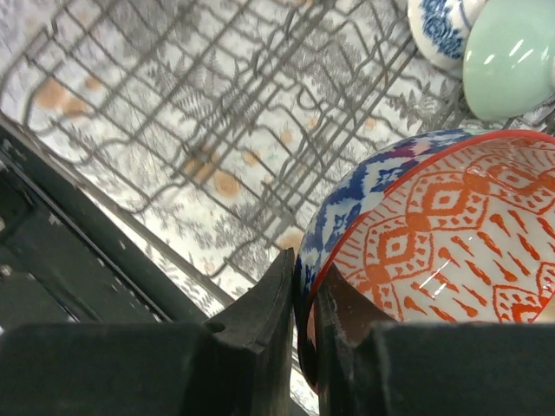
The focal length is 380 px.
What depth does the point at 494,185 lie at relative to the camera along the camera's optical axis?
0.15m

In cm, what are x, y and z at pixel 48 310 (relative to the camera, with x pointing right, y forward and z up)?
(-24.2, 41.3, -10.9)

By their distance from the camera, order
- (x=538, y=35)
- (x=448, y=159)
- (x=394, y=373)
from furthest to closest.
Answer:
(x=538, y=35) → (x=448, y=159) → (x=394, y=373)

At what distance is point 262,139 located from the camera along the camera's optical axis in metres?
0.42

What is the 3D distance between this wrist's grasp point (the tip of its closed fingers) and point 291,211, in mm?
248

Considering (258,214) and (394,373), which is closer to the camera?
(394,373)

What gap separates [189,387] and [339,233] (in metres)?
0.07

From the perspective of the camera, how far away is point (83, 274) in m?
0.42

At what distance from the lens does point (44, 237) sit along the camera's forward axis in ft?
1.43

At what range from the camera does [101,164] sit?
444 millimetres

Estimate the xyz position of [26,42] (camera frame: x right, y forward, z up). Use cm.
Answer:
(-31.4, 49.5, 20.8)

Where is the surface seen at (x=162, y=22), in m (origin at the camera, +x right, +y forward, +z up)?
(-0.140, 0.470, 0.226)

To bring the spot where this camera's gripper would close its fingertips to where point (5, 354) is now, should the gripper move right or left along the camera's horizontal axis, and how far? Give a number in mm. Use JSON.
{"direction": "left", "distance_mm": 34}

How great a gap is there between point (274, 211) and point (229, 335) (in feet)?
1.08

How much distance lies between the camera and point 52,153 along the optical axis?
0.46 meters

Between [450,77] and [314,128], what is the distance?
0.16 metres

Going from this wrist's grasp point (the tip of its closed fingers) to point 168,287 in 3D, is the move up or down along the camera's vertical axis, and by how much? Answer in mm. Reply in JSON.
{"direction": "down", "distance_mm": 64}

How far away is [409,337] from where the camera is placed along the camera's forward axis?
0.105 ft

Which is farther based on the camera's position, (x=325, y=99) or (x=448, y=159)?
(x=325, y=99)

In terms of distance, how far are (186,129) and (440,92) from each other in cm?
28.5

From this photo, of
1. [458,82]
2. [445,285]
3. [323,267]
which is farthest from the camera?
[458,82]

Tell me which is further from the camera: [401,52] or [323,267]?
[401,52]

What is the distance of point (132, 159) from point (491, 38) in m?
0.38

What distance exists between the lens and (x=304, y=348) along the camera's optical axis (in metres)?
0.11

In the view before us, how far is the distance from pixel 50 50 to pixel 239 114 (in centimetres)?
26.4

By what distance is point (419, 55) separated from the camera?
0.41 m

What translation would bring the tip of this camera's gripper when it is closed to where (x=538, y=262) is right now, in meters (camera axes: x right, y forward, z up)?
(0.101, 0.003, -0.003)
